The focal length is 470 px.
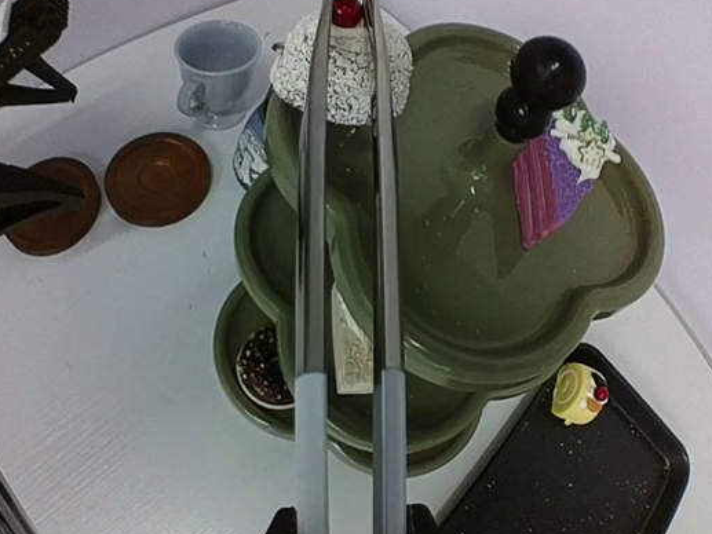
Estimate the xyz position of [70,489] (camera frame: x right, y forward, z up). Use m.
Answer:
(-0.238, 0.314, -0.182)

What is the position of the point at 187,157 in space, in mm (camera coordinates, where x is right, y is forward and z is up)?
(-171, 456, 113)

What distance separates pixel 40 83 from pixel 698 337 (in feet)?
2.680

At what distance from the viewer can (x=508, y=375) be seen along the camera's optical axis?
17.3 centimetres

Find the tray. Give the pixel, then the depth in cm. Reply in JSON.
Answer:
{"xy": [573, 509], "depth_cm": 40.3}

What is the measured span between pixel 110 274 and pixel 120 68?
27.7 centimetres

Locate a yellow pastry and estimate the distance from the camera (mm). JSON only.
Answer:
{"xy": [576, 392], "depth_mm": 414}

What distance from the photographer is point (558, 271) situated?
20.1 centimetres

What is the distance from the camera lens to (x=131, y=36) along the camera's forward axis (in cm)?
52.0

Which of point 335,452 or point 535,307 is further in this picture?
point 335,452

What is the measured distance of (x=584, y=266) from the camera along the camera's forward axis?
204 mm

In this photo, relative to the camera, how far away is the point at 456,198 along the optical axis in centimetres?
20.6

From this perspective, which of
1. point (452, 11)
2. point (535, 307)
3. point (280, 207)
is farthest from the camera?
point (452, 11)

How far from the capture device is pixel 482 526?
0.379 metres

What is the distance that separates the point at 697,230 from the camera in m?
0.485

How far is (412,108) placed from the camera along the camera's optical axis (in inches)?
8.76

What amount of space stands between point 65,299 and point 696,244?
2.333ft

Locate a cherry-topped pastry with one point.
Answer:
[342, 69]

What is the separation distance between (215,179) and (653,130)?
0.500 m

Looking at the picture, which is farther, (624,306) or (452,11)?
(452,11)

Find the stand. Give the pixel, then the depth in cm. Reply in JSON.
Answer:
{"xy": [477, 274], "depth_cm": 19.3}
